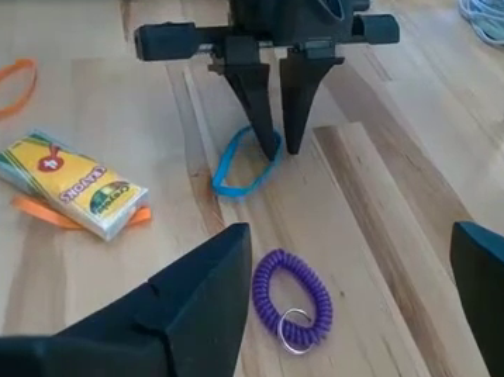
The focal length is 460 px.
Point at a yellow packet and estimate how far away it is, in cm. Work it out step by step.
Pixel: (57, 175)
Edge pixels: (53, 205), (83, 154)
Apparent span = √((83 − 53)² + (205 − 154)²) = 59 px
Real span ≈ 3.8 cm
Distance = focal length × real span / apparent span = 460 × 3.8 / 59 = 29.6 cm
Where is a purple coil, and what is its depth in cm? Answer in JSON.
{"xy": [303, 336], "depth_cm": 25.2}
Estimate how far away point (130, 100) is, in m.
0.360
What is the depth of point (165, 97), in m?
0.369
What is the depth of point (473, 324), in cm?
9.4
